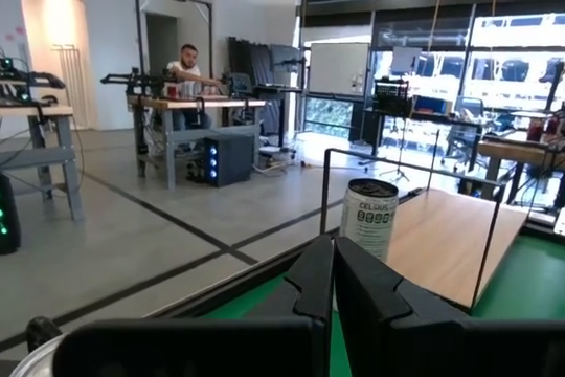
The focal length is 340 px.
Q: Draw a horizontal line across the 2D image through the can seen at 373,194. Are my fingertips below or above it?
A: Below.
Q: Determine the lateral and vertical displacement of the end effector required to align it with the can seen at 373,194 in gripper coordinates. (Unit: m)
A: Right 0.063 metres, then down 0.066 metres.
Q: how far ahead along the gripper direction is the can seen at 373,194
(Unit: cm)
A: ~23.0 centimetres.
